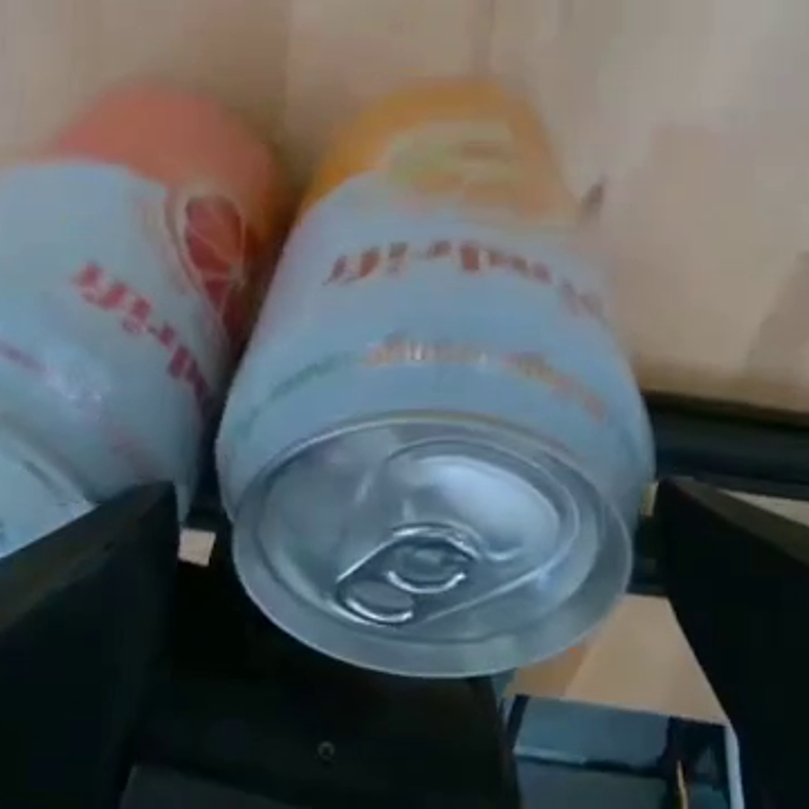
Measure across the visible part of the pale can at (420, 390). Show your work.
Real size ≈ 6.1 cm
Opposite edges: (216, 454), (611, 331)
Size in the image = √((611 − 216)² + (454 − 331)²) = 414 px
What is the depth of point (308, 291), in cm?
11.4
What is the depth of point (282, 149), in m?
0.194
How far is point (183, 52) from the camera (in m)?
0.183
